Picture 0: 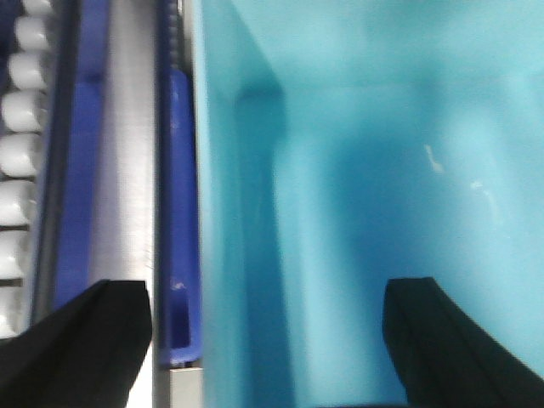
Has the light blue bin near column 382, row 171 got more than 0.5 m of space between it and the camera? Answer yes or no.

No

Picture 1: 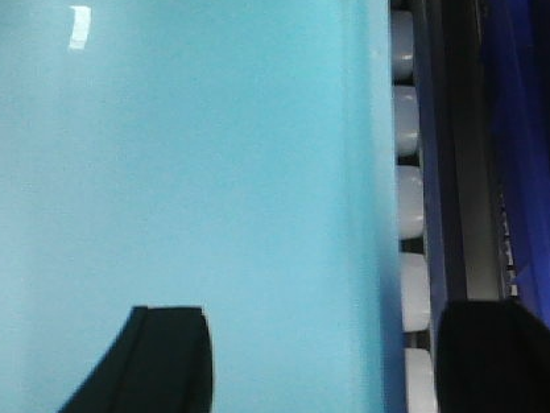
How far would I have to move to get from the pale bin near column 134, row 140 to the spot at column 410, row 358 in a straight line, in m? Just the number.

0.125

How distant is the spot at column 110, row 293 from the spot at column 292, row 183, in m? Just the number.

0.068

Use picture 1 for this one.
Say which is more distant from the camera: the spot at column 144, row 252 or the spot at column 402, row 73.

spot at column 402, row 73

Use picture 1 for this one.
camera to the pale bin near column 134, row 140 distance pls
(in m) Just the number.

0.219

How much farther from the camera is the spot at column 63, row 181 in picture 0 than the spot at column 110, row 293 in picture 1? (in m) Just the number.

0.084

